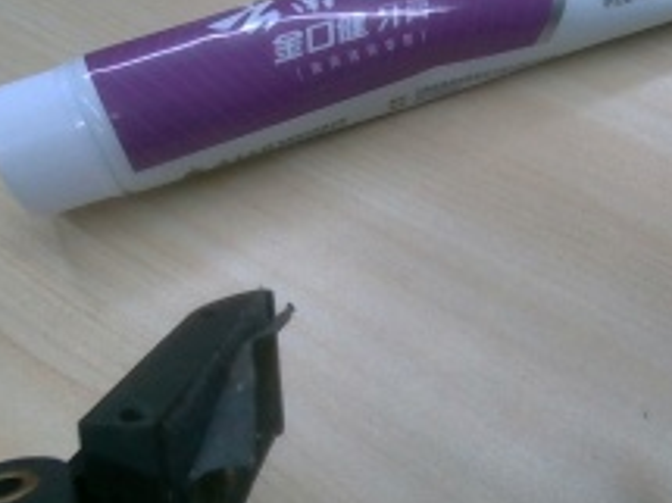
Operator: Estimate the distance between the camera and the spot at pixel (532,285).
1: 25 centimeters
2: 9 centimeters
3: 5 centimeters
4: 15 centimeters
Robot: 4
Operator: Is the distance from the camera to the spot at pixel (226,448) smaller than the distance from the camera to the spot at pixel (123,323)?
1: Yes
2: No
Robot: 1
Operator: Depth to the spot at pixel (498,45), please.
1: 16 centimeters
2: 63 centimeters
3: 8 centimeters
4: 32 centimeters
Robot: 1
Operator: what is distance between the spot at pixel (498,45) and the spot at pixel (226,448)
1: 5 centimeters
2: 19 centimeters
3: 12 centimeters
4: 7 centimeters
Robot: 3
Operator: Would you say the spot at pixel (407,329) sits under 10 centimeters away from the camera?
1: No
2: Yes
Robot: 1
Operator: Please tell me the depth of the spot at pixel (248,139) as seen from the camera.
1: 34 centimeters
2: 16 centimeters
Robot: 2
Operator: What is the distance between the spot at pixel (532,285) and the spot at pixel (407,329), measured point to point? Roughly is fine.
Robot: 3 centimeters
